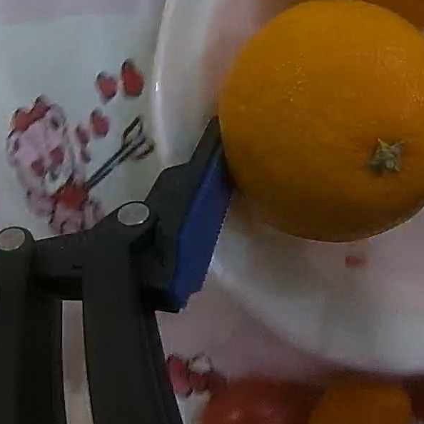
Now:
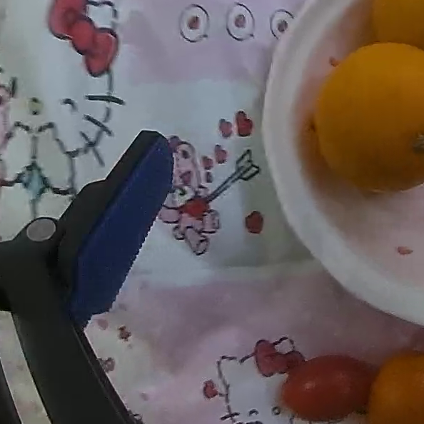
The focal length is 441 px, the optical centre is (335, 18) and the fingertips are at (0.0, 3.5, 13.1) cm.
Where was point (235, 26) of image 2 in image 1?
out of view
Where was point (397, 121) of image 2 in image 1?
[347, 119]
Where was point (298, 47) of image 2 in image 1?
out of view
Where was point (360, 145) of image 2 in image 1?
[295, 150]
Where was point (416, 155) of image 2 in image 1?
[378, 176]
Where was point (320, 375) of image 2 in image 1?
[245, 406]
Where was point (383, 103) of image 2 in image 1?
[327, 90]
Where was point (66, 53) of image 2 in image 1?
out of view
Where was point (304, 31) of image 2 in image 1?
out of view
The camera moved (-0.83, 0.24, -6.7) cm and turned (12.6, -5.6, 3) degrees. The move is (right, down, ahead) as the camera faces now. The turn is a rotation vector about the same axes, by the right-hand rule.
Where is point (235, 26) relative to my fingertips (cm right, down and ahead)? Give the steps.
In image 1: out of view, so can't triangulate
Estimated depth ≈ 20.8 cm
Right of the camera = (x - centre x) × depth / focal length = (235 - 335) × 20.8 / 441 = -4.7 cm
Down from the camera = (y - centre y) × depth / focal length = (26 - 18) × 20.8 / 441 = 0.4 cm
From the fingertips = (right, down, depth) - fingertips = (-4.7, 0.4, 20.8) - (0.0, 3.5, 13.1) = (-4.7, -3.1, 7.7) cm
Is that point where the fingertips would close? no
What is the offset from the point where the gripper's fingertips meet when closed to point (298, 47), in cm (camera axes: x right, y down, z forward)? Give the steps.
In image 1: out of view, so can't triangulate
Estimated depth ≈ 20.3 cm
Right of the camera = (x - centre x) × depth / focal length = (298 - 335) × 20.3 / 441 = -1.7 cm
Down from the camera = (y - centre y) × depth / focal length = (47 - 18) × 20.3 / 441 = 1.3 cm
From the fingertips = (right, down, depth) - fingertips = (-1.7, 1.3, 20.3) - (0.0, 3.5, 13.1) = (-1.7, -2.2, 7.2) cm
Is that point where the fingertips would close? no
